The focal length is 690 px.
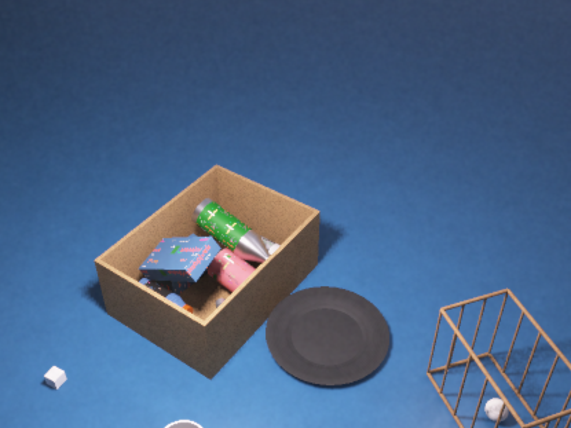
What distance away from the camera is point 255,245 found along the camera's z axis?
60.67 inches

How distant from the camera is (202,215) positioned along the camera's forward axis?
156.6cm

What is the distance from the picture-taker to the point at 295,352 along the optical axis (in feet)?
4.795

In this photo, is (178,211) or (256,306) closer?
(256,306)

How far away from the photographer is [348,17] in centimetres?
266.3

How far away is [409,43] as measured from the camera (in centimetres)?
250.1

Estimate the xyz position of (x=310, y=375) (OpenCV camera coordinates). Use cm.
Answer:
(5.0, 32.5, 141.3)

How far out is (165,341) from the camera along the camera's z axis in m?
1.444

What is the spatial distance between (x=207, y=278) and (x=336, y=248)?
326 mm

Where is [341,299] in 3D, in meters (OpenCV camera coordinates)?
(0.126, 0.191, 1.567)

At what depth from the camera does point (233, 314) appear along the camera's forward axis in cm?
138.6

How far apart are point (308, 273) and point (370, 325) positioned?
0.206 meters

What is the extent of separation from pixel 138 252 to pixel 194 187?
0.674 ft

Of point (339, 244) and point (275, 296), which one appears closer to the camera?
point (275, 296)

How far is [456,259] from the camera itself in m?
1.678

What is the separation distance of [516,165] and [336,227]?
579 millimetres
